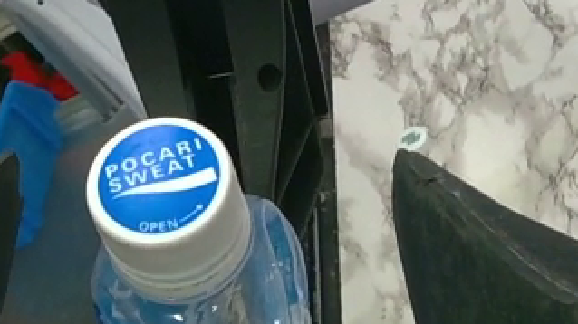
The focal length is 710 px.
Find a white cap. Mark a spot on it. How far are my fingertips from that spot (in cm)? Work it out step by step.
Where the fingertips would meet: pixel (204, 167), depth ≈ 14.9 cm
White cap: pixel (163, 194), depth ≈ 13.5 cm
Ahead = object depth - fingertip depth = 13.5 - 14.9 = -1.4 cm
Right of the fingertips ≈ -0.7 cm
Down from the fingertips ≈ 0.3 cm
Distance = sqrt(ahead^2 + right^2 + down^2) = sqrt((-1.4)^2 + (-0.7)^2 + 0.3^2) = 1.6 cm
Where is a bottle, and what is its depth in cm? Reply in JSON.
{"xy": [200, 276], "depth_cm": 14.1}
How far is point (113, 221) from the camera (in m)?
0.13
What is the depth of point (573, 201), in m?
0.52
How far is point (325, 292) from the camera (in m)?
0.59
